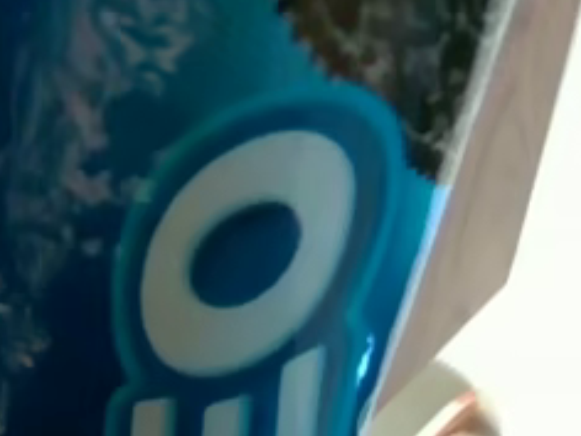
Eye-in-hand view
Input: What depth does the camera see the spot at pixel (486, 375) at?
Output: 1.145 m
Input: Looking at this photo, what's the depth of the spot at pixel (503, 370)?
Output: 1.099 m
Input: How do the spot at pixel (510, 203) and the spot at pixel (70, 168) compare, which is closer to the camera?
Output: the spot at pixel (70, 168)
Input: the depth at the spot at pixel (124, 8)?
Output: 0.050 m
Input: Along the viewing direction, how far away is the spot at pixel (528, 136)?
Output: 0.680 m
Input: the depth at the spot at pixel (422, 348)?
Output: 0.847 m
